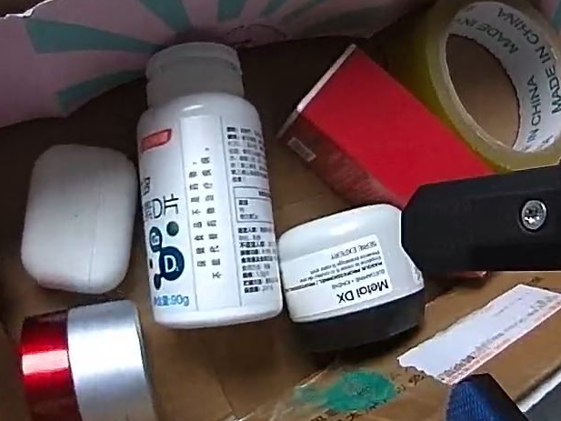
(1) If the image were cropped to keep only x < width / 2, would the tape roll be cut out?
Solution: yes
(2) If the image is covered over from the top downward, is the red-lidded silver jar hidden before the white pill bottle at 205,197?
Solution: no
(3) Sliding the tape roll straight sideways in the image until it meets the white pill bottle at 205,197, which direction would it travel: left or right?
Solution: left
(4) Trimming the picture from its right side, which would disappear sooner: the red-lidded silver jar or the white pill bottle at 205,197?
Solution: the white pill bottle
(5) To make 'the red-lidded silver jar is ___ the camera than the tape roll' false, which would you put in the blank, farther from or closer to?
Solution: farther from
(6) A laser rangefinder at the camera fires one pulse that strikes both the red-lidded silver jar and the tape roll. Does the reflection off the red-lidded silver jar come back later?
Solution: no
